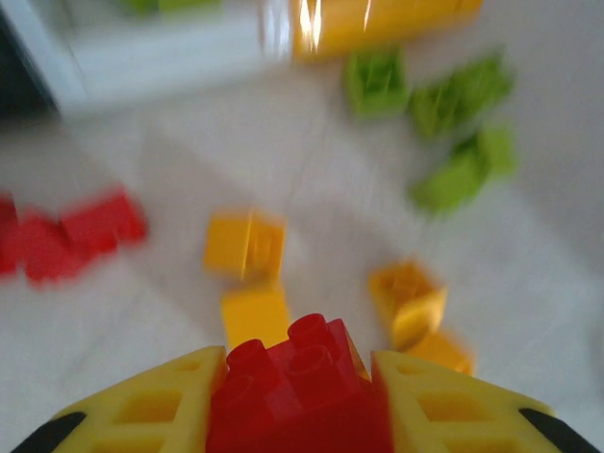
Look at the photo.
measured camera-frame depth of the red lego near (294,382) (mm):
74
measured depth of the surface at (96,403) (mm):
65
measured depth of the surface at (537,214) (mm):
254
